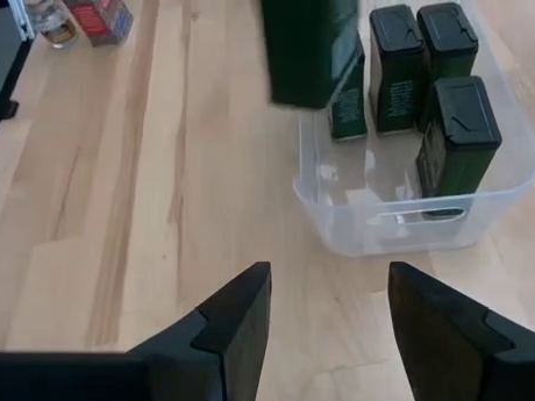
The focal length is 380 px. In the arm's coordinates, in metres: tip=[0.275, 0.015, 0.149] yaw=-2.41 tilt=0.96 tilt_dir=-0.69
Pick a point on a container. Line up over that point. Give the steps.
Container: at (357, 180)
Where the gripper would land: (361, 372)
Gap right in the image ≈ 0.012 m
Gap up in the image ≈ 0.149 m
Image right, in the arm's axes = (cos(yaw), sin(yaw)) = (cos(-2.41), sin(-2.41)) = (-0.744, -0.668)
Image up, in the arm's axes = (-sin(yaw), cos(yaw)) = (0.668, -0.744)
Move = gap right · image right + gap up · image up = 0.012 · (-0.744, -0.668) + 0.149 · (0.668, -0.744) = (0.091, -0.119) m
New position = tip + move = (0.275, 0.015) + (0.091, -0.119) = (0.366, -0.104) m
Length of the move = √(0.091² + (-0.119)²) = 0.150 m
Lined up before moving (within 0.02 m)? 0.150 ≥ 0.02, so no
